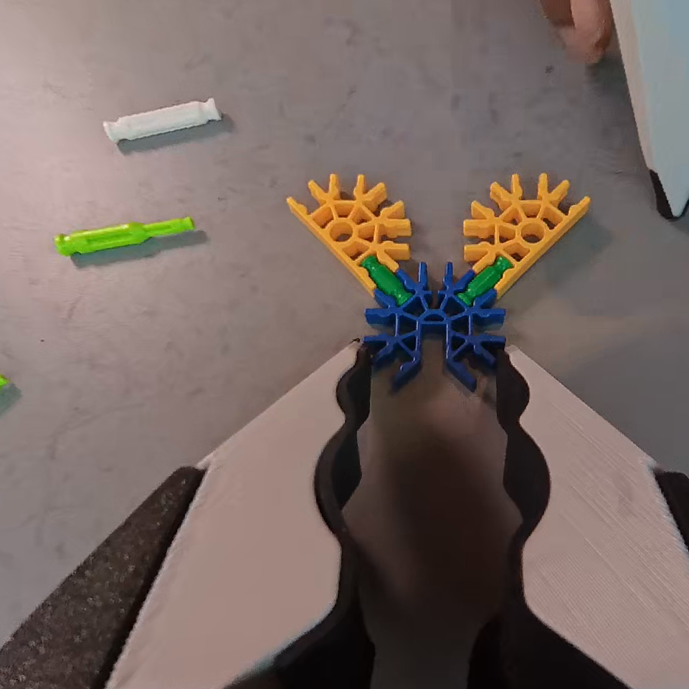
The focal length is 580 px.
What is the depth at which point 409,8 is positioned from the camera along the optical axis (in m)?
0.204

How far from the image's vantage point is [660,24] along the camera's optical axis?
0.413 feet

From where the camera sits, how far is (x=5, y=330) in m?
0.180

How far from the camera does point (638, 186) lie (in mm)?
164

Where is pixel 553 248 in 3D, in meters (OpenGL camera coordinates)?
(0.062, 0.027, -0.161)

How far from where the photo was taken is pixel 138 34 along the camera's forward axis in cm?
21.6

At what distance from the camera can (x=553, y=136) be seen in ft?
0.577

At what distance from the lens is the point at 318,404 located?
113 mm

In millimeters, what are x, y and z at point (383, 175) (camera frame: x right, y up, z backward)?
(15, 49, -180)

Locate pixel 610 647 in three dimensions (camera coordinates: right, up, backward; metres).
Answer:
(0.032, -0.035, -0.059)

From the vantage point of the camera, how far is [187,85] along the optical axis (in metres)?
0.205

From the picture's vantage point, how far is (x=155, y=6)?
0.220 metres
